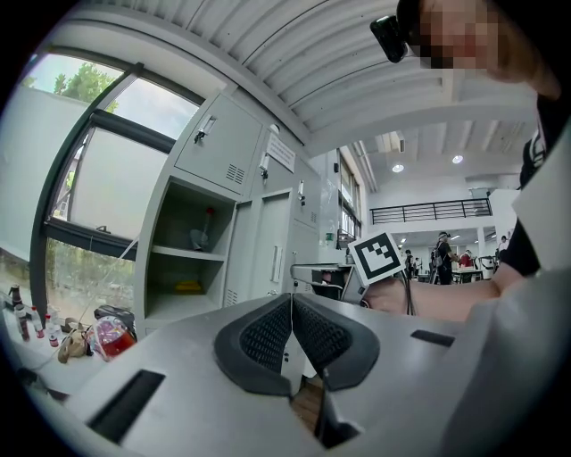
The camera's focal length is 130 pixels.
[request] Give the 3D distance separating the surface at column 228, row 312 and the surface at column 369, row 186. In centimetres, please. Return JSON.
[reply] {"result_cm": 728.7}
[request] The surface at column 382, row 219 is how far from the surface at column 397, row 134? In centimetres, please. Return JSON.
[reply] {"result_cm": 360.2}
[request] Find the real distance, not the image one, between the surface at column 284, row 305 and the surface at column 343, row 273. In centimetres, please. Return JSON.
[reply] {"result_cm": 14.4}
